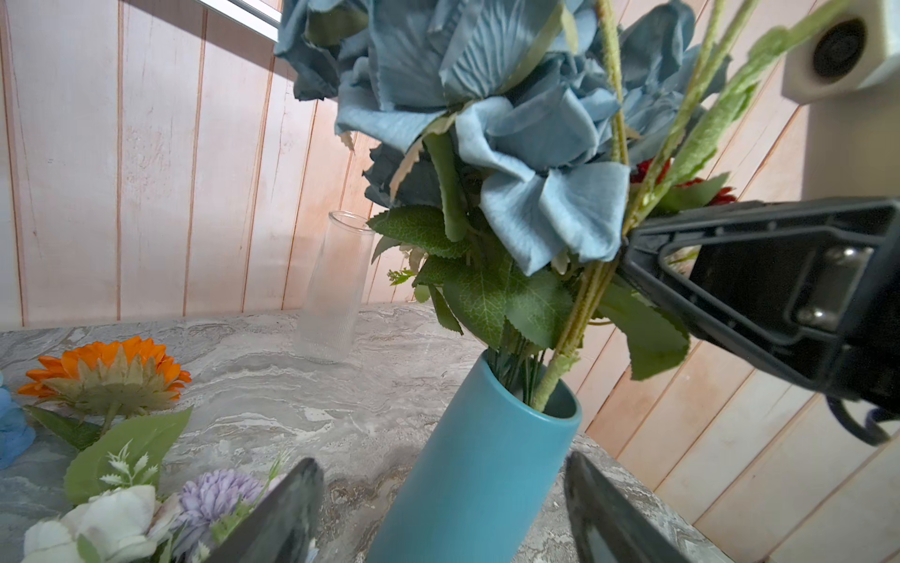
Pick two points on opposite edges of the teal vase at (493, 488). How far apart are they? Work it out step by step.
True span: about 8.2 cm
Edge pixels: (423, 449), (537, 513)
Span in the image = sqrt((537 - 423)^2 + (513 - 449)^2) = 131 px
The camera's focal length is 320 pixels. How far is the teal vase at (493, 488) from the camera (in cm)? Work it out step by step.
Distance = focal length * true span / span in the image = 320 * 8.2 / 131 = 20.0 cm
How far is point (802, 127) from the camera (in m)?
0.46
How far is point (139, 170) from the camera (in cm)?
37.9
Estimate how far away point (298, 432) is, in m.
0.36
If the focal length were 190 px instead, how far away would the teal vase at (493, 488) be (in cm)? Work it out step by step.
Distance = focal length * true span / span in the image = 190 * 8.2 / 131 = 11.9 cm
